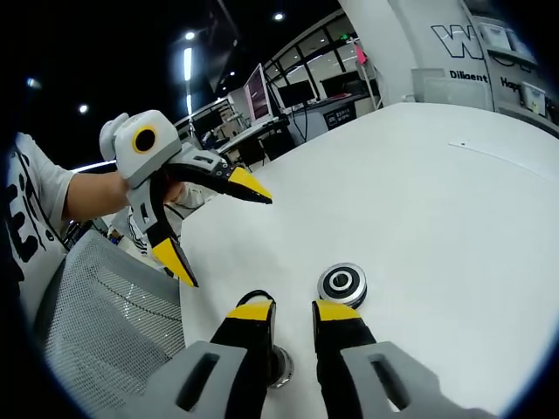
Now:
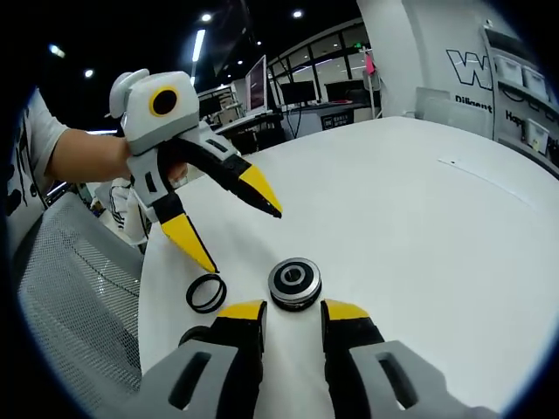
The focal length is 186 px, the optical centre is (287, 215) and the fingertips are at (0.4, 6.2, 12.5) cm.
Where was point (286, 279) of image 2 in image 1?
[334, 285]
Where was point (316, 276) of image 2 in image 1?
[362, 279]
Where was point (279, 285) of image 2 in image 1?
[328, 291]
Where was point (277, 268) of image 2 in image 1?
[325, 275]
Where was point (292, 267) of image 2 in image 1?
[339, 273]
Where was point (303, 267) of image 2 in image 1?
[349, 271]
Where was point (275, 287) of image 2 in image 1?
[325, 293]
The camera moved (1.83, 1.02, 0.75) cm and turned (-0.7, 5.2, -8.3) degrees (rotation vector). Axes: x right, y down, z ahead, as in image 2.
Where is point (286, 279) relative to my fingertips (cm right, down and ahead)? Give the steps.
In image 1: (334, 285)
Lens distortion: too large to triangulate
Depth ~ 13.9 cm
Right of the camera ~ -0.1 cm
Down from the camera ~ 5.1 cm
Offset = (right, down, depth) - fingertips = (-0.1, 5.1, 13.9) - (0.4, 6.2, 12.5) = (-0.5, -1.1, 1.4) cm
If I closed now, would that point be between the fingertips? maybe
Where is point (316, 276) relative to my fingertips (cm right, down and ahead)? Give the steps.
In image 1: (362, 279)
Lens distortion: too large to triangulate
Depth ~ 13.6 cm
Right of the camera ~ 2.2 cm
Down from the camera ~ 4.7 cm
Offset = (right, down, depth) - fingertips = (2.2, 4.7, 13.6) - (0.4, 6.2, 12.5) = (1.8, -1.5, 1.1) cm
If I closed now, would that point be between the fingertips? maybe
